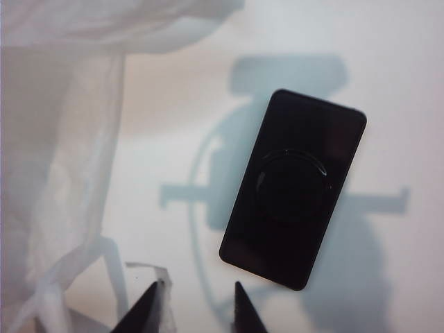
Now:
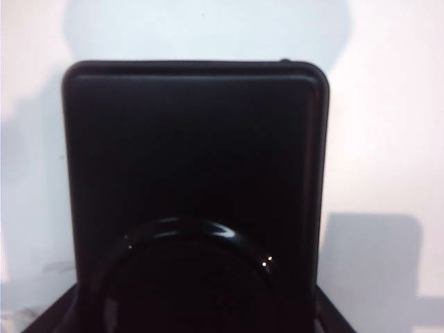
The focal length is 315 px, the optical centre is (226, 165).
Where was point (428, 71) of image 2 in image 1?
[403, 127]
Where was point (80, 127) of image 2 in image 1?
[270, 110]
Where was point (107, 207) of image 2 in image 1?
[269, 140]
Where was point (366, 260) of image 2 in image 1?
[358, 198]
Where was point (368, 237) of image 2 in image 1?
[361, 188]
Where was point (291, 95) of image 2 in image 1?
[346, 119]
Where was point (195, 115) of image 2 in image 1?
[311, 117]
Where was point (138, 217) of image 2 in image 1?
[279, 146]
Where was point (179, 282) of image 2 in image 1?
[288, 172]
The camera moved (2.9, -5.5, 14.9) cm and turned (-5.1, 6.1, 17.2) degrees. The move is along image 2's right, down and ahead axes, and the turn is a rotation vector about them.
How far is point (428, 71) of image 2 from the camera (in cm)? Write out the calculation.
Match in image 1: (403, 127)
Lens distortion: small
Without the rotation = (403, 127) rotated by (5.1, -6.1, -17.2) degrees = (343, 56)
Disparity in x = 343 - 428 = -85 px
Pixels from centre = 343 - 226 = 117 px
Depth = (focal length * move right - pixels from centre * move ahead) / disparity = (315 * 2.9 - 117 * 14.9) / (-85) = (913.5 - 1743.3) / (-85) = -829.8 / (-85) = 9.8 cm
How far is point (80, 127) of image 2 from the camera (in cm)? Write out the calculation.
Match in image 1: (270, 110)
Lens distortion: small
Without the rotation = (270, 110) rotated by (5.1, -6.1, -17.2) degrees = (215, 76)
Disparity in x = 215 - 80 = 135 px
Pixels from centre = 215 - 226 = -11 px
Depth = (focal length * move right - pixels from centre * move ahead) / disparity = (315 * 2.9 - (-11) * 14.9) / 135 = (913.5 - (-163.9)) / 135 = 1077.4 / 135 = 8.0 cm
